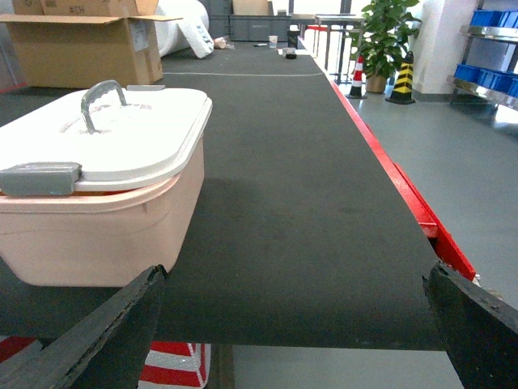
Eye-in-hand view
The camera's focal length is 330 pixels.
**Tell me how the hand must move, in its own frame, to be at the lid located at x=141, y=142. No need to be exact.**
In the end effector's own frame, reaching the lid located at x=141, y=142 takes a move of 14 cm left, 5 cm down and 25 cm forward.

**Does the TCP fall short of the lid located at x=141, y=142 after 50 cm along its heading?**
no

